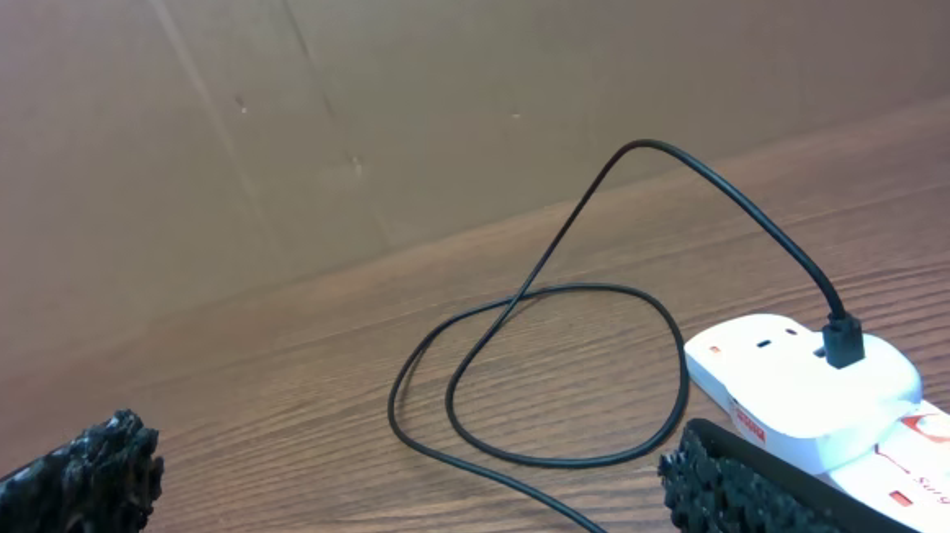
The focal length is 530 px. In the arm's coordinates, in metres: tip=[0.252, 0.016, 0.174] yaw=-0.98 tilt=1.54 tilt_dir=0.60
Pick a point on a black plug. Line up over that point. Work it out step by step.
Black plug: pixel (842, 332)
Where the gripper would land: below the picture
Error right in the picture ≈ 0.145 m
Error up in the picture ≈ 0.114 m
Picture right, in the arm's axes = (cos(yaw), sin(yaw)) = (cos(-0.98), sin(-0.98)) = (0.557, -0.830)
Picture up, in the arm's axes = (-sin(yaw), cos(yaw)) = (0.830, 0.557)
Move = error right × picture right + error up × picture up = 0.145 × (0.557, -0.830) + 0.114 × (0.830, 0.557) = (0.175, -0.057) m
New position = tip + move = (0.252, 0.016) + (0.175, -0.057) = (0.427, -0.041) m
Length of the move = √(0.175² + (-0.057)²) = 0.184 m
Lined up already (within 0.02 m)? 0.184 ≥ 0.02, so no
